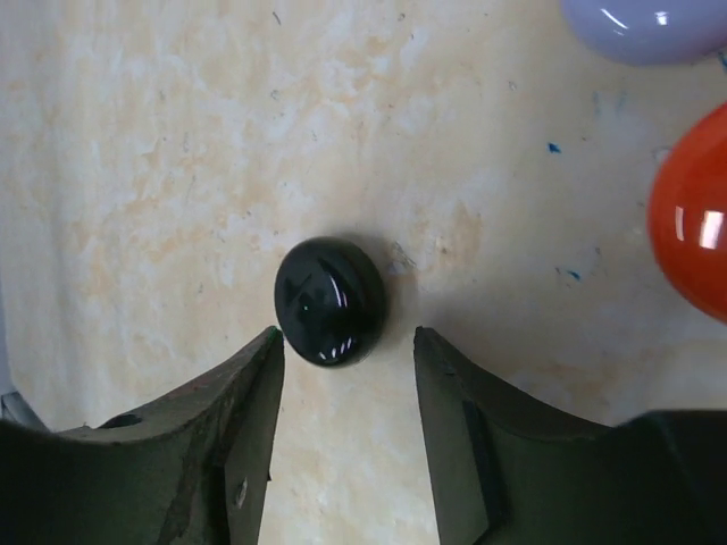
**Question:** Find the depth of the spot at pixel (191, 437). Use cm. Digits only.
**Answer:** 6

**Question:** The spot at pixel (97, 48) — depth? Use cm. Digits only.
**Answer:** 31

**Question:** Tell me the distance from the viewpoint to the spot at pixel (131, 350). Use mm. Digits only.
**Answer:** 323

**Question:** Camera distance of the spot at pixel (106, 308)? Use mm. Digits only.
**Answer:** 347

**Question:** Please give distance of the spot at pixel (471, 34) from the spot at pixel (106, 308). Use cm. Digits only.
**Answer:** 33

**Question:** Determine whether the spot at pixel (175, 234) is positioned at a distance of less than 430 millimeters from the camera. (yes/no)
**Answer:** yes

